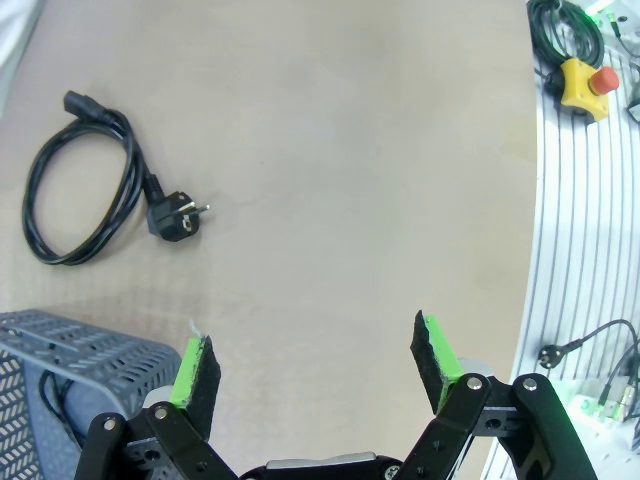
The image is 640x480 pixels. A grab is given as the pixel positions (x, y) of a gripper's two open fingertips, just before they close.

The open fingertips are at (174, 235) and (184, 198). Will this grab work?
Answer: No

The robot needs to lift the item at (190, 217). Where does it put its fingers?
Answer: [[172, 253], [187, 181]]

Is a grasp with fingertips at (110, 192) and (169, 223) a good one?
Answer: No

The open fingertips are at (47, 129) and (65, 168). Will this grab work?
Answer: Yes

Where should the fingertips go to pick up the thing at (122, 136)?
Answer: [[112, 180], [139, 242]]

